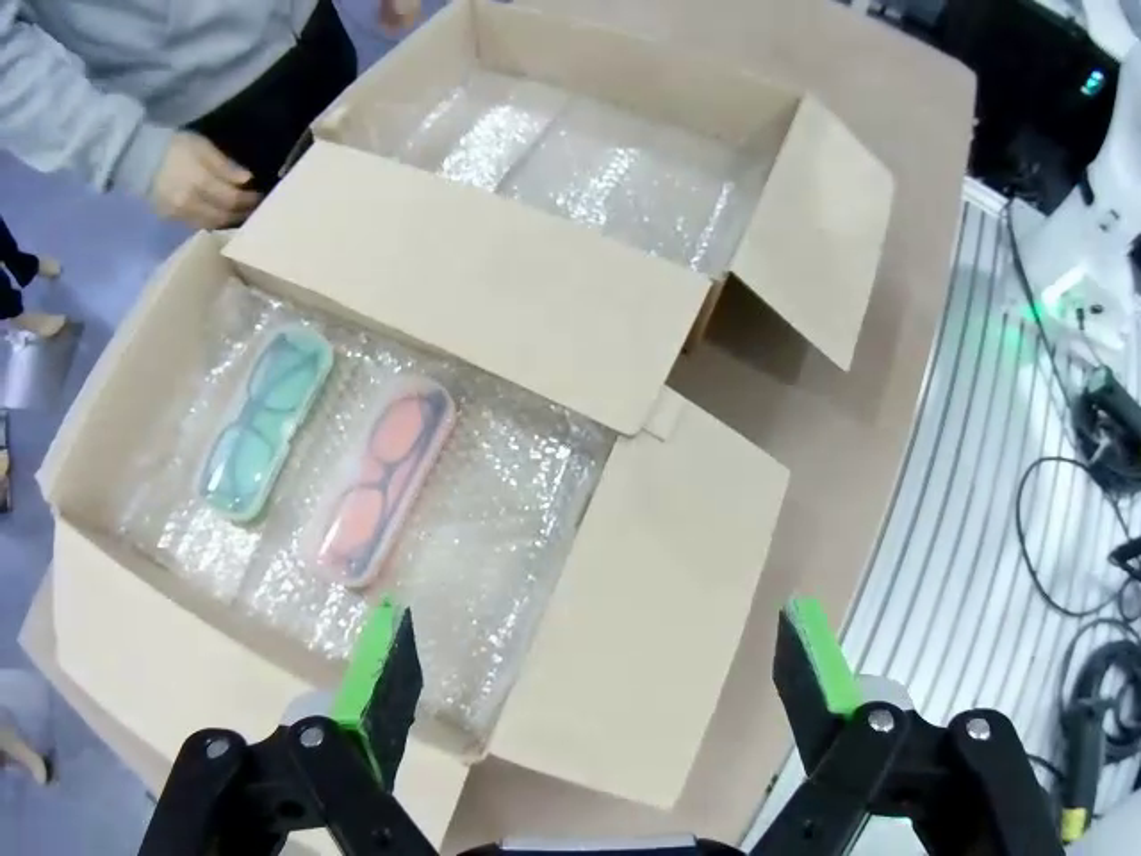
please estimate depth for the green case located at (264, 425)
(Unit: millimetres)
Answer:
445 millimetres
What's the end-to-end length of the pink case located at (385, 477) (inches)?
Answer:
6.4 inches
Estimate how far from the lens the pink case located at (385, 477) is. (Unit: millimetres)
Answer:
471 millimetres
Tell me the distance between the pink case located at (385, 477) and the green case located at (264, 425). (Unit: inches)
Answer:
4.0 inches
